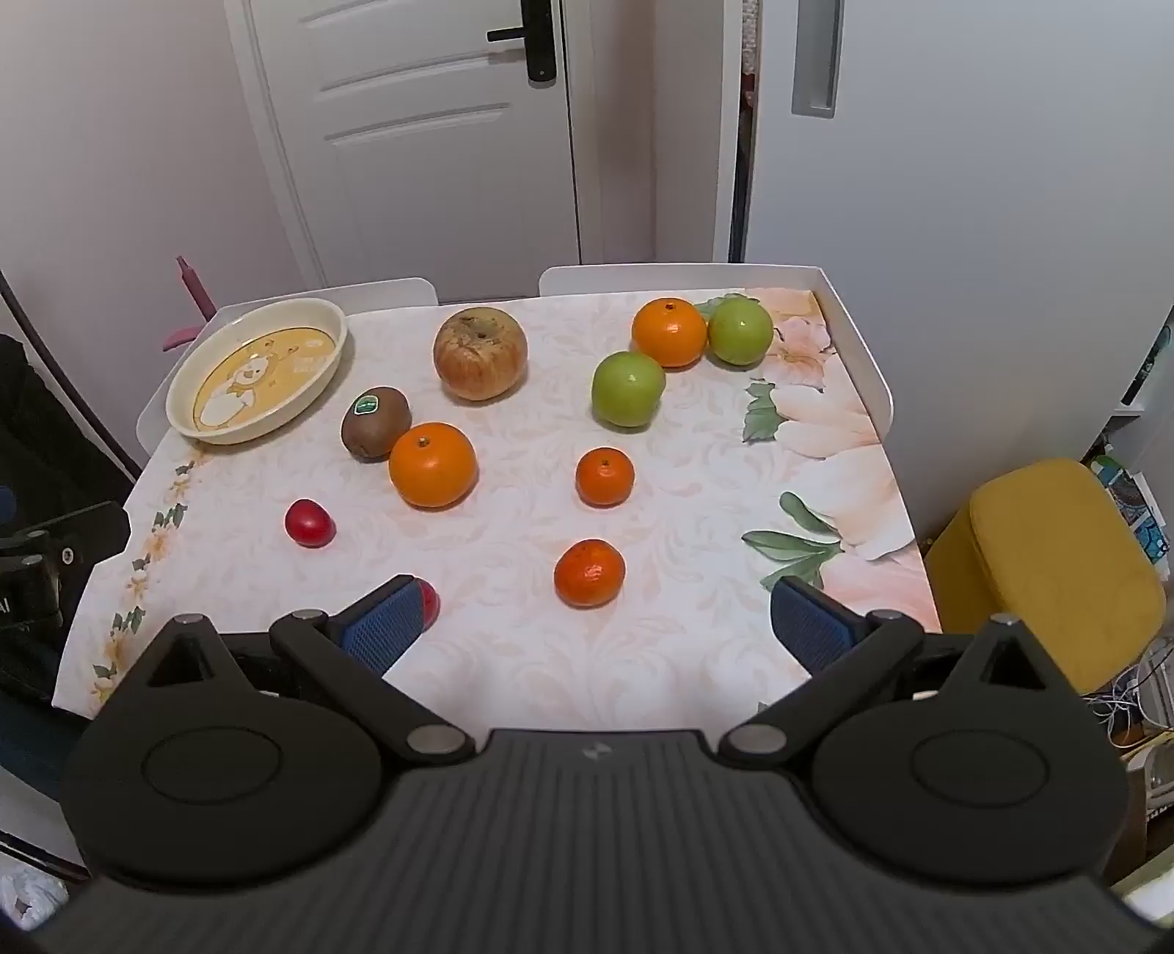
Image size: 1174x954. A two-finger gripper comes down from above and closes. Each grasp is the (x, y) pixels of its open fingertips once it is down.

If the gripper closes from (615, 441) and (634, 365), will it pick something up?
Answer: Yes

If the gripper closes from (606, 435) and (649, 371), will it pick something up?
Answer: Yes

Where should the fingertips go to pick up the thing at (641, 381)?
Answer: [[572, 405], [683, 399]]

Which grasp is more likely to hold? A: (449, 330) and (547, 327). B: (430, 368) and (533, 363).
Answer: B

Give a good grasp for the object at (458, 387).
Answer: [[425, 374], [539, 346]]

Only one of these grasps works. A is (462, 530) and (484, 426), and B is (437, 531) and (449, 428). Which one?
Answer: B

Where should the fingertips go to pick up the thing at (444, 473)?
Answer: [[382, 507], [492, 447]]

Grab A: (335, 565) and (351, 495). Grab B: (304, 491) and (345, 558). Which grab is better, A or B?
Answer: B

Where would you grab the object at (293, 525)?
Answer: [[284, 553], [341, 507]]

